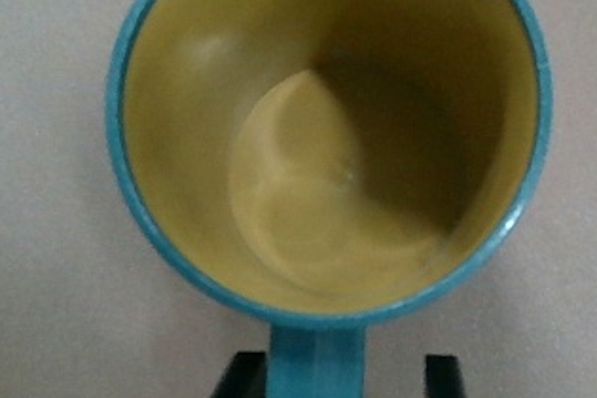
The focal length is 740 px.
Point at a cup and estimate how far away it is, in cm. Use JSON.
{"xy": [328, 88], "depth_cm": 22.8}
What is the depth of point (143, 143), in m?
0.14
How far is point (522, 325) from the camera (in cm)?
21.9
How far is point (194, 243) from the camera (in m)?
0.15
